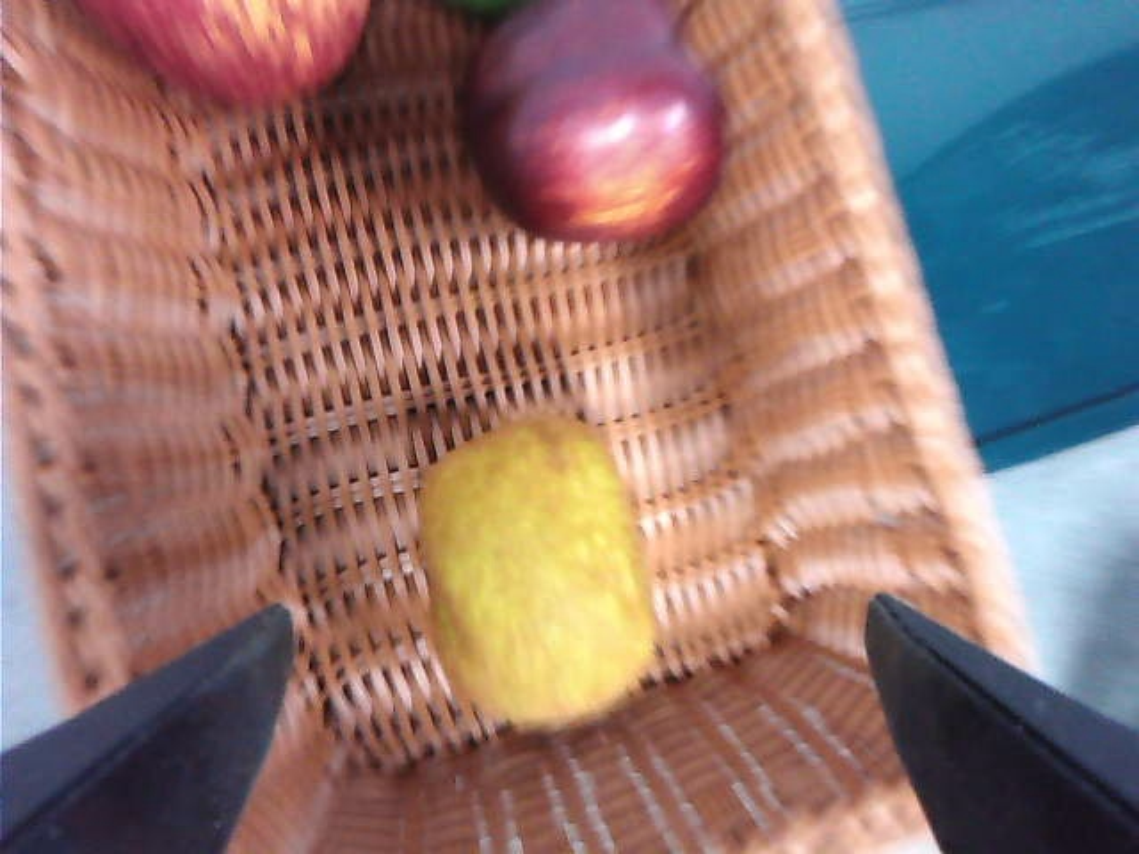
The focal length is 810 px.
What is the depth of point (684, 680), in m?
0.226
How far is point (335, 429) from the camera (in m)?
0.221
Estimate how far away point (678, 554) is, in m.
0.231
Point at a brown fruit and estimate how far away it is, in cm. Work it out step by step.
Pixel: (531, 566)
Edges: (515, 420), (559, 726)
Span in pixels = sqrt((559 - 515)**2 + (726 - 420)**2) = 309 px
Actual span ~ 6.9 cm
Depth = focal length * actual span / span in pixels = 810 * 6.9 / 309 = 18.1 cm
